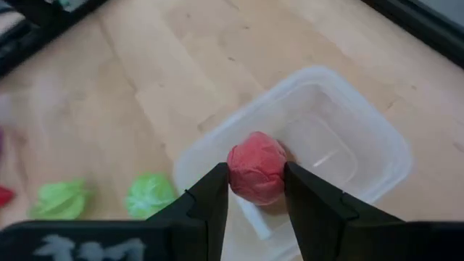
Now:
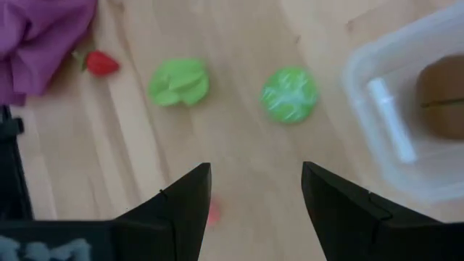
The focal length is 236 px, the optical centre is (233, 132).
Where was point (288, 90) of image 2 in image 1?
[140, 196]
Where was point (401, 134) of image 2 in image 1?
[253, 213]
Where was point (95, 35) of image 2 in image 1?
out of view
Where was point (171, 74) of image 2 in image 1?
[44, 198]
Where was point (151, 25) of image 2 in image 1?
[47, 152]
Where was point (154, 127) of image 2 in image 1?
hidden
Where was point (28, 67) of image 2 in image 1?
out of view
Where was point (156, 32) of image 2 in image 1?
[51, 157]
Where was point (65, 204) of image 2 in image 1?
out of view
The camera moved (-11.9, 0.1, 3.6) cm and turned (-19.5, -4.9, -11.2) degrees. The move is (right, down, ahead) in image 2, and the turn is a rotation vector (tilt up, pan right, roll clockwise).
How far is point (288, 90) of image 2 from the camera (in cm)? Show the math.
Match in image 1: (140, 196)
Lens distortion: small
Without the rotation = (140, 196) rotated by (19.5, 4.9, 11.2) degrees = (162, 98)
Parallax in x = 162 - 288 = -126 px
Pixels from centre = 162 - 233 = -71 px
Depth = (focal length × move right - pixels from centre × move ahead) / parallax = (236 × (-11.9) - (-71) × 3.6) / (-126) = (-2808.4 - (-255.6)) / (-126) = -2552.8 / (-126) = 20.3 cm
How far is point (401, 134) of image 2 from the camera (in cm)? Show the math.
Match in image 1: (253, 213)
Lens distortion: small
Without the rotation = (253, 213) rotated by (19.5, 4.9, 11.2) degrees = (264, 135)
Parallax in x = 264 - 401 = -137 px
Pixels from centre = 264 - 233 = 31 px
Depth = (focal length × move right - pixels from centre × move ahead) / parallax = (236 × (-11.9) - 31 × 3.6) / (-137) = (-2808.4 - 111.6) / (-137) = -2920 / (-137) = 21.3 cm
